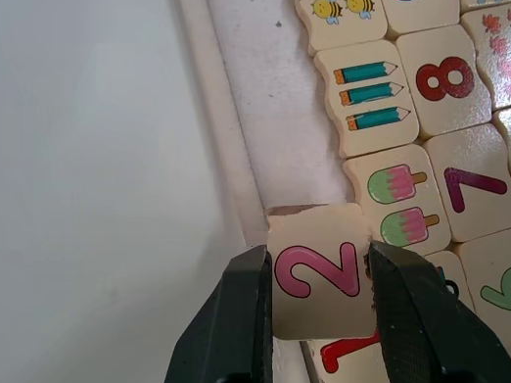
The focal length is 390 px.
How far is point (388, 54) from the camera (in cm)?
12.7
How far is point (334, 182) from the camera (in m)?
0.12
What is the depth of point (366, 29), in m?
0.13
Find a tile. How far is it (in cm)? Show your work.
Location: (450, 95)
Edges: (433, 30), (458, 128)
Apparent size = √((458 − 433)² + (128 − 30)²) = 101 px
Actual size ≈ 3.5 cm
Distance from the camera = focal length × actual size / apparent size = 390 × 3.5 / 101 = 13.5 cm
